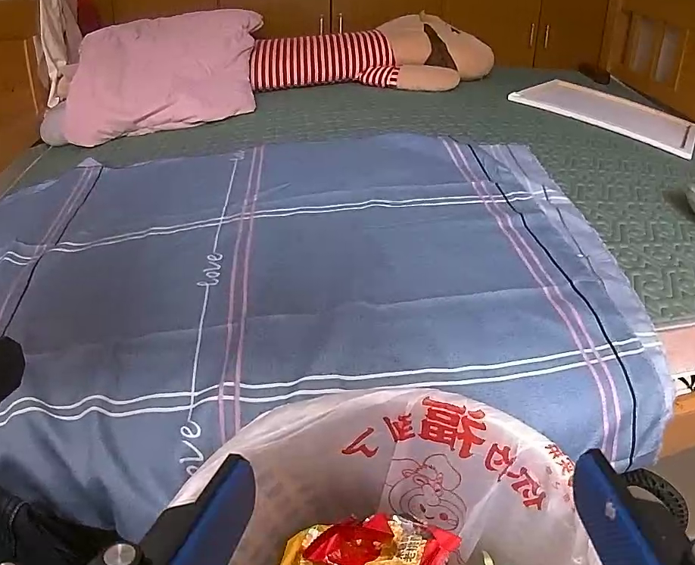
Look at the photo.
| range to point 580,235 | 559 mm |
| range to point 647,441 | 366 mm |
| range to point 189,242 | 589 mm |
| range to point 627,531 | 75 mm |
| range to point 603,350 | 400 mm |
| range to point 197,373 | 403 mm |
